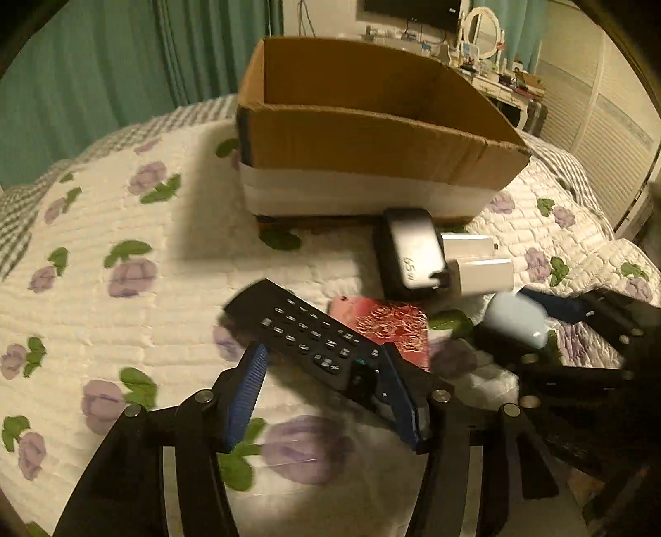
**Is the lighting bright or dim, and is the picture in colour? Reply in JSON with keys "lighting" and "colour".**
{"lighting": "dim", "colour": true}

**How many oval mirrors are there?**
There is one oval mirror.

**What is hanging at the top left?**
A teal-green curtain

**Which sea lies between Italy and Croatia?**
The Adriatic Sea lies between Italy and Croatia.

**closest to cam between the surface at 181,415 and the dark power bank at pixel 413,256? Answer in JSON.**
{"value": "surface at 181,415"}

